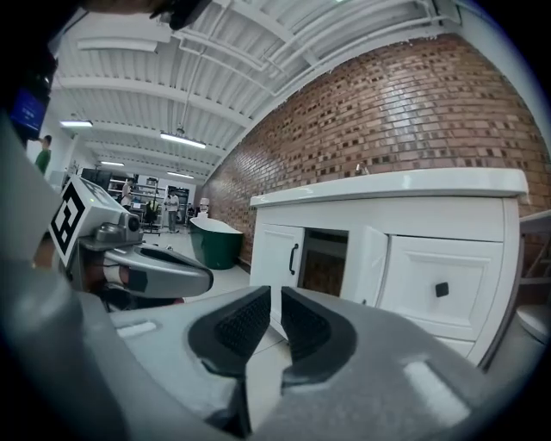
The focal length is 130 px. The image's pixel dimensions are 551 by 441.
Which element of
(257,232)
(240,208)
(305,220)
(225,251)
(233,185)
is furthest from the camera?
(233,185)

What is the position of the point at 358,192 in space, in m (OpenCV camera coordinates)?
(0.213, -0.072, 0.302)

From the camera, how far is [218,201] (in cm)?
316.6

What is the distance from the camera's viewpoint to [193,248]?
6.003 feet

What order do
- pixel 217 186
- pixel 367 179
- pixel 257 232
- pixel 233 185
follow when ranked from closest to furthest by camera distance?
pixel 367 179 → pixel 257 232 → pixel 233 185 → pixel 217 186

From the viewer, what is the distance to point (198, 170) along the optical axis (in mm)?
4708

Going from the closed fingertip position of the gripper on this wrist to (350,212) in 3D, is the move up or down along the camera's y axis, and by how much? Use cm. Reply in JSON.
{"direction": "up", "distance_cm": 7.6}

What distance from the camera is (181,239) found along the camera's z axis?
3.10 meters

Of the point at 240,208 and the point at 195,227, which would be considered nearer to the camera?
the point at 195,227

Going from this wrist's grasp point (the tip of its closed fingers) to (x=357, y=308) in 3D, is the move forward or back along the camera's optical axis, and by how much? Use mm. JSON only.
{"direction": "back", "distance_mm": 49}

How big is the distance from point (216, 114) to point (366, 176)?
3384 mm

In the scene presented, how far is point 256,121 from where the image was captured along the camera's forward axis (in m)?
2.15

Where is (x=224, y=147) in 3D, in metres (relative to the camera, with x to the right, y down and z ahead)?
(-1.588, -2.198, 3.502)

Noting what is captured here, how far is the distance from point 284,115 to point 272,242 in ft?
5.71

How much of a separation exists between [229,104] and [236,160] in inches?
47.31

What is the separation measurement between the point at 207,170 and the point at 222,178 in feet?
7.50

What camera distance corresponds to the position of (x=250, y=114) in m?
2.31

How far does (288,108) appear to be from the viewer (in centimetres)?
142.3

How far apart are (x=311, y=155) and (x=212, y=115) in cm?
278.2

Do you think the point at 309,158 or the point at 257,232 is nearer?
the point at 257,232

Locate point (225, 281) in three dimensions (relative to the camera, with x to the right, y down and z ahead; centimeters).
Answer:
(-56.7, 68.6, 133.0)

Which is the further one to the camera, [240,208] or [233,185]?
[233,185]

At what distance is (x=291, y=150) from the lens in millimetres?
1287

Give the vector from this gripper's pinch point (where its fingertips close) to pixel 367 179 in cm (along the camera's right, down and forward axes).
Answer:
(23.8, -15.7, 18.0)

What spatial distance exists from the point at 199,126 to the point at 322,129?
10.602 feet

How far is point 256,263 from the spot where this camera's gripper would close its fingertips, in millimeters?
623

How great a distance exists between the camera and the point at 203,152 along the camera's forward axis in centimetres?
362.7
